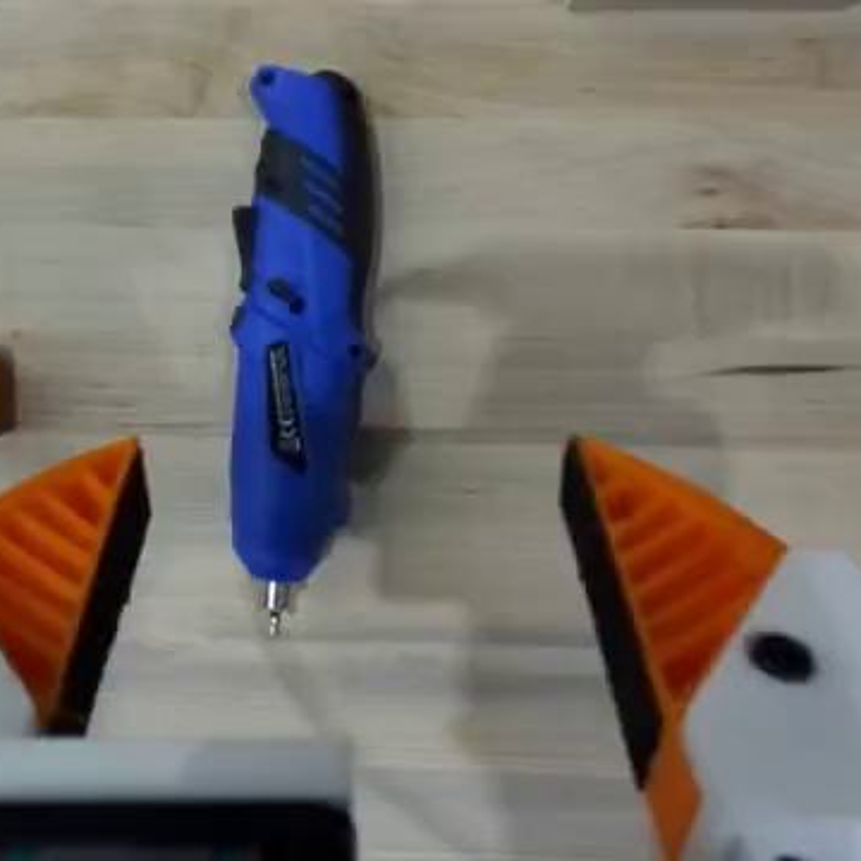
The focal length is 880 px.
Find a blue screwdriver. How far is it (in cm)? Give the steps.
Location: (309, 230)
Edges: (301, 582), (306, 73)
Apparent size = √((306 - 301)² + (582 - 73)²) = 509 px
True size ≈ 19.8 cm
Depth = focal length · true size / apparent size = 880 · 19.8 / 509 = 34.2 cm
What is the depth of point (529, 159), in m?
0.365
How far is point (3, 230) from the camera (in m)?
0.381
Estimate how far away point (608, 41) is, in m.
0.360
